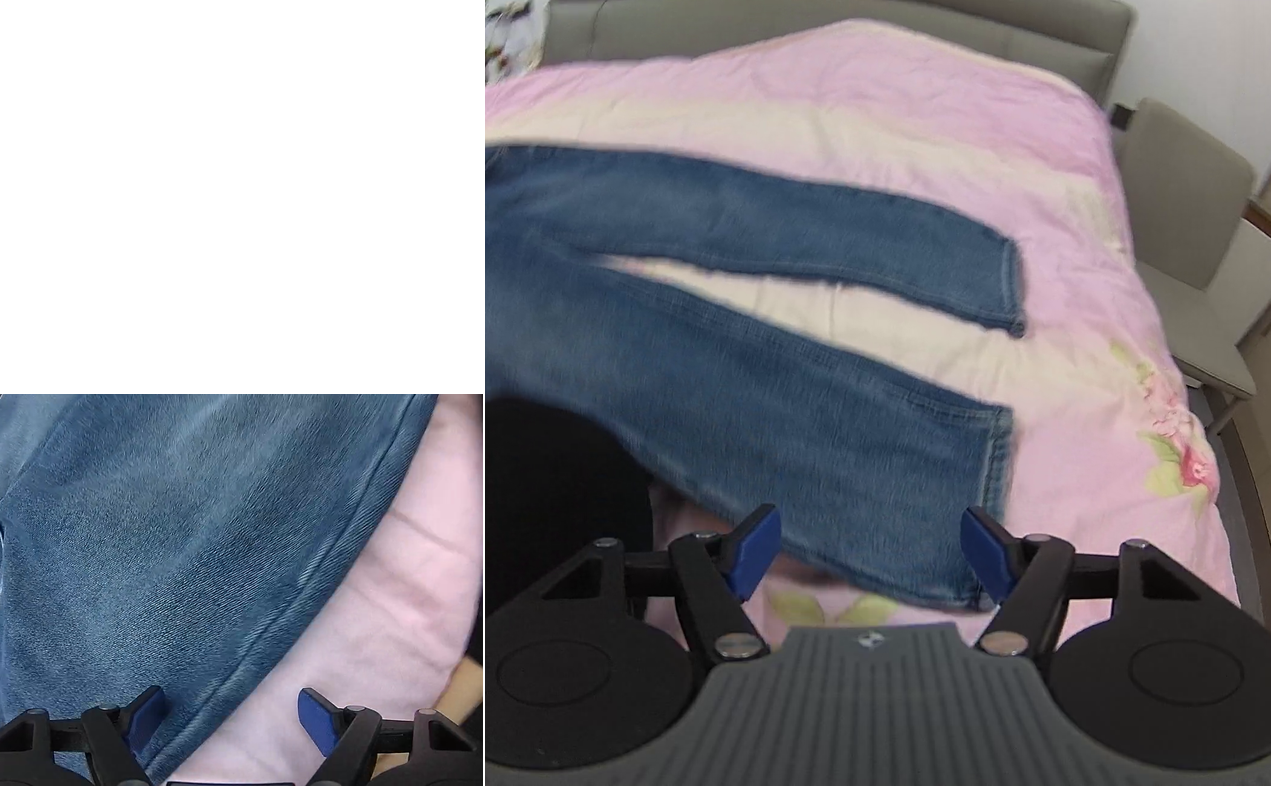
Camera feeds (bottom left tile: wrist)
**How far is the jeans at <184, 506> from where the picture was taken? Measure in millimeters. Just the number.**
183

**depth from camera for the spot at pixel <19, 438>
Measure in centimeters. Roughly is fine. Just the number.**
27

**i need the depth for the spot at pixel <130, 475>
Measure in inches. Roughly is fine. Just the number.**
8

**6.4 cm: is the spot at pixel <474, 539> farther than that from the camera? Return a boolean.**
true

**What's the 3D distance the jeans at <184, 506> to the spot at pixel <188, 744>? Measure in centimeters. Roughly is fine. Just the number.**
13

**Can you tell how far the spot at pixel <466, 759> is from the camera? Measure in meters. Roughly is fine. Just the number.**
0.06

